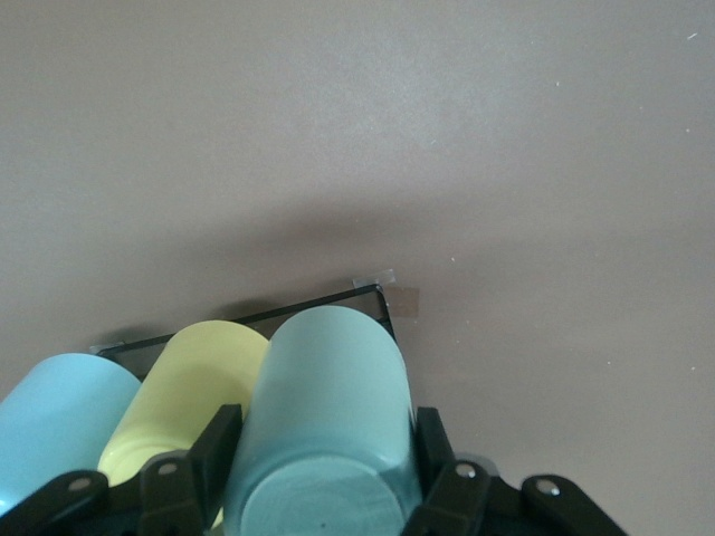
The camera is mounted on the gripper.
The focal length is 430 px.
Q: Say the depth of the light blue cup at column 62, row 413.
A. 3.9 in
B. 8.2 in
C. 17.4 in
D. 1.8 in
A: B. 8.2 in
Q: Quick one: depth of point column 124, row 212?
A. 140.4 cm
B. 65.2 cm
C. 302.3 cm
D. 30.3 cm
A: D. 30.3 cm
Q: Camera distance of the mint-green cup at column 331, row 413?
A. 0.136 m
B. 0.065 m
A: A. 0.136 m
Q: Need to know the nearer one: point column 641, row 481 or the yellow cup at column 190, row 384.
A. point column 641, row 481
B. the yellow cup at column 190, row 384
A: B. the yellow cup at column 190, row 384
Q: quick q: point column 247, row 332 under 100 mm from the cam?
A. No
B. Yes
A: A. No
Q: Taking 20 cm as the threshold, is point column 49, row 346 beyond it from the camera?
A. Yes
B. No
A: A. Yes
